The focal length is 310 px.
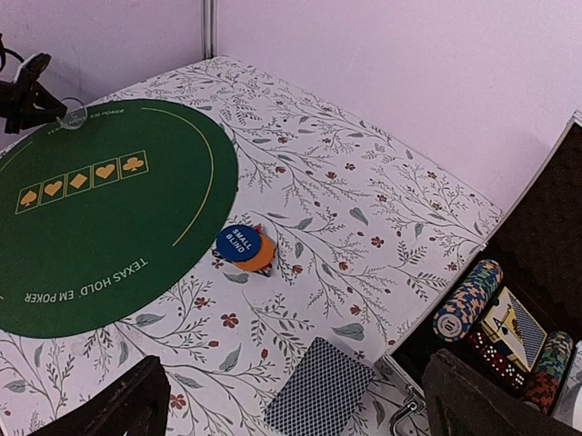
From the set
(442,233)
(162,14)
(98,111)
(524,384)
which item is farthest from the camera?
(162,14)

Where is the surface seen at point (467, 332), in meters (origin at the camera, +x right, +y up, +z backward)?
(0.189, -0.126, -0.282)

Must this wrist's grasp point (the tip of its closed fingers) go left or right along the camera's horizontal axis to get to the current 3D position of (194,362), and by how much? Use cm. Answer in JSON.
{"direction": "left", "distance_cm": 9.3}

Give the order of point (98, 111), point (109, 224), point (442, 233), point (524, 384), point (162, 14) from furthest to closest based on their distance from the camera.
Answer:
point (162, 14), point (98, 111), point (442, 233), point (109, 224), point (524, 384)

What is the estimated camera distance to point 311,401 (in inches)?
8.73

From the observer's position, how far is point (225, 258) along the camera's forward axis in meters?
0.318

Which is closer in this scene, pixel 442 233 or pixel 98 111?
pixel 442 233

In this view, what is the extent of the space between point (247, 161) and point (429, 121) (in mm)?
308

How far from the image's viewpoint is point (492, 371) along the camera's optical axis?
10.00 inches

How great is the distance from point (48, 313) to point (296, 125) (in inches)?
18.40

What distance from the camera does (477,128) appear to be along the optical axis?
0.416 m

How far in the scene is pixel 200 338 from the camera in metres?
0.274

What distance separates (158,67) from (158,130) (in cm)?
32.4

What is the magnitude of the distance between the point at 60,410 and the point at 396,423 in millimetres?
315

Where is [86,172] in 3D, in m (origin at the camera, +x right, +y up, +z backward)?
(-0.313, 0.067, -0.398)

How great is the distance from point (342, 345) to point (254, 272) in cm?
12.0

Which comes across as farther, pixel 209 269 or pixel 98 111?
pixel 98 111

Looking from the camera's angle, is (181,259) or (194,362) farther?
(181,259)

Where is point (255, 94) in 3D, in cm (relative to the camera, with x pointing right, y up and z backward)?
(-7.5, 24.4, -59.0)

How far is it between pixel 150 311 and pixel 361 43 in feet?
1.700

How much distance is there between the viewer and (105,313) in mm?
270

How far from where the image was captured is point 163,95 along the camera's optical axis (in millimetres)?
564

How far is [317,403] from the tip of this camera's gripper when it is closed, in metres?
0.164

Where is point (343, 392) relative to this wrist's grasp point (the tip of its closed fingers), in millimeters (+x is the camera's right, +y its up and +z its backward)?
(41, -96, -135)

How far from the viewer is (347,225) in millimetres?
387

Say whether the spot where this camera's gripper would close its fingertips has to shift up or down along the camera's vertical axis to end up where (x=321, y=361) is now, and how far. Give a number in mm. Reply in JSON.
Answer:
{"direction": "down", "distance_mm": 72}

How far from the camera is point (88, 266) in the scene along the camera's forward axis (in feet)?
0.986
